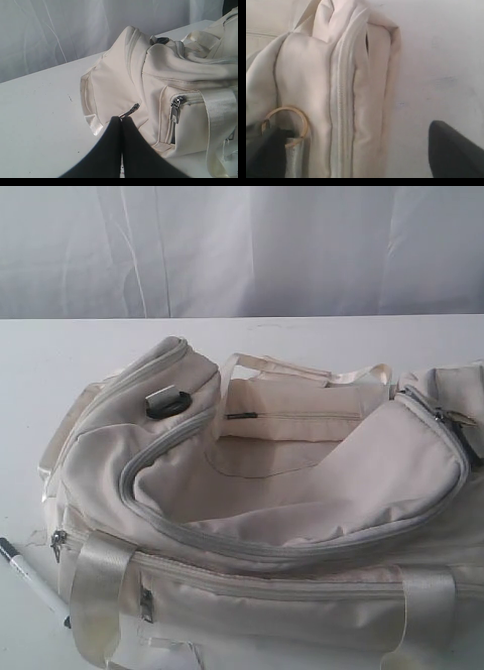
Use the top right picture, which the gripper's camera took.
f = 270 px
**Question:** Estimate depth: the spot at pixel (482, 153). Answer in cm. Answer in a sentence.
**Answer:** The spot at pixel (482, 153) appears at a camera distance of 9.2 cm.

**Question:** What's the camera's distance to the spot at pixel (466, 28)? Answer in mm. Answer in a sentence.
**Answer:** Seen from the camera, the spot at pixel (466, 28) lies at a depth of 348 mm.

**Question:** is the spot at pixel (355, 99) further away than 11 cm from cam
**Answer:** yes

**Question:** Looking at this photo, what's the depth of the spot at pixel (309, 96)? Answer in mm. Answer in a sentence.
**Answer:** The spot at pixel (309, 96) appears at a camera distance of 194 mm.

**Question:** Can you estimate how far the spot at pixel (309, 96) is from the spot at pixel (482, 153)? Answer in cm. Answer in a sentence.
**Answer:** In the real scene, the spot at pixel (482, 153) and the spot at pixel (309, 96) are separated by 12.8 cm, point to point.

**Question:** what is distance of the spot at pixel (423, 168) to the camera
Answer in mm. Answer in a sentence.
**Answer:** From where the picture was taken, the spot at pixel (423, 168) is about 304 mm away.

